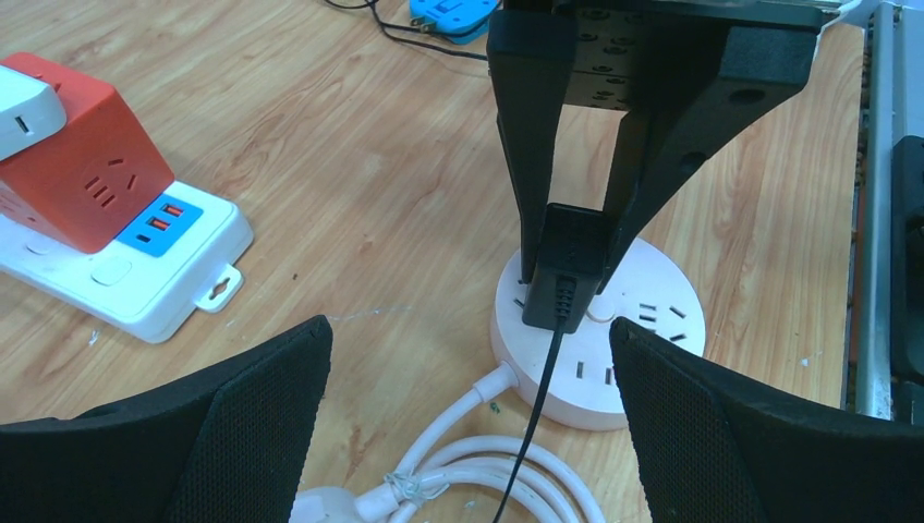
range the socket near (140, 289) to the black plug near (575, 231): 8 inches
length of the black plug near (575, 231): 2 inches
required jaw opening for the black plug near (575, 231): 1 inch
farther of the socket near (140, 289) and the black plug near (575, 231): the socket
